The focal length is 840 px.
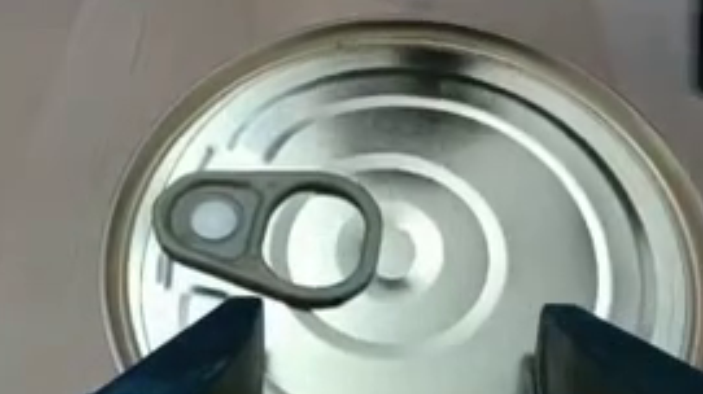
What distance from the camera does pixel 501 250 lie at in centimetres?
12.1

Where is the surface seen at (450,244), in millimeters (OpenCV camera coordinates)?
(14, 7, 121)

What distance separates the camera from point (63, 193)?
183 mm

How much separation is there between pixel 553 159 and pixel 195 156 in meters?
0.054

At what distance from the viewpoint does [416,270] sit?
0.119 meters

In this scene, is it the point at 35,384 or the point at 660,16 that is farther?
the point at 660,16

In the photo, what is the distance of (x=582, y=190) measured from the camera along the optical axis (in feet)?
0.416

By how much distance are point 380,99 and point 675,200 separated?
0.047 meters

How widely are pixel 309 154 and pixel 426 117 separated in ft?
0.064

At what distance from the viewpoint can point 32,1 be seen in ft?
0.736

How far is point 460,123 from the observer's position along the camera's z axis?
0.432 feet

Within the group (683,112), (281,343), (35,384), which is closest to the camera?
(281,343)

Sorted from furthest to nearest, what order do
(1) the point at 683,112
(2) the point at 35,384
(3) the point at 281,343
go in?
(1) the point at 683,112
(2) the point at 35,384
(3) the point at 281,343

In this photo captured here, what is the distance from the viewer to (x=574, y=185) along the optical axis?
12.7cm

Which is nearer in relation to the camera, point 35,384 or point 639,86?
point 35,384

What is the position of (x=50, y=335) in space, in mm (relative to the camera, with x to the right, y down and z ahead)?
(-59, 27, 161)

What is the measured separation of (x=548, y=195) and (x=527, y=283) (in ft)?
0.050

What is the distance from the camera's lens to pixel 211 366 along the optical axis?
82 mm

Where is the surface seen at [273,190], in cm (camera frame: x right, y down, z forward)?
(-1.1, -0.1, 12.0)

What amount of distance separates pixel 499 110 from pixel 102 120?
0.105 metres

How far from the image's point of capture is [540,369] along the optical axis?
105mm

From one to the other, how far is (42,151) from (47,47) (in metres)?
0.036

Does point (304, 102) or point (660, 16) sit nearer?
point (304, 102)
